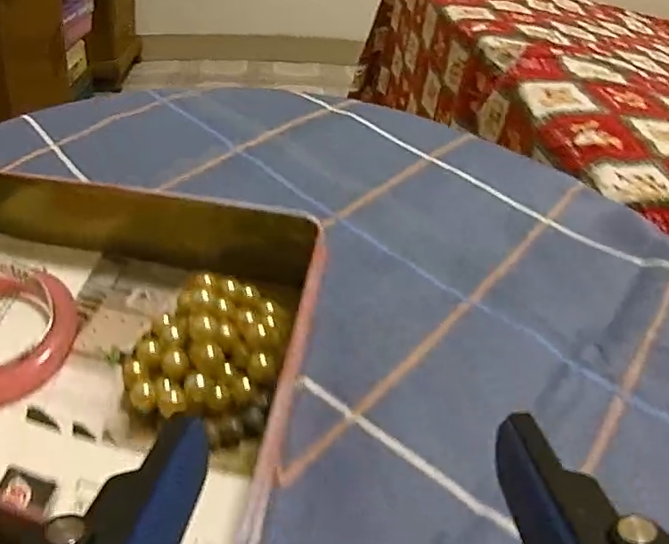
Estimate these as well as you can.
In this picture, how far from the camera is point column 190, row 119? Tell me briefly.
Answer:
About 36.4 centimetres.
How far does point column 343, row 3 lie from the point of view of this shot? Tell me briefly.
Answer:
About 203.1 centimetres.
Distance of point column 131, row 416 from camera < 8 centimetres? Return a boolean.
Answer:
False
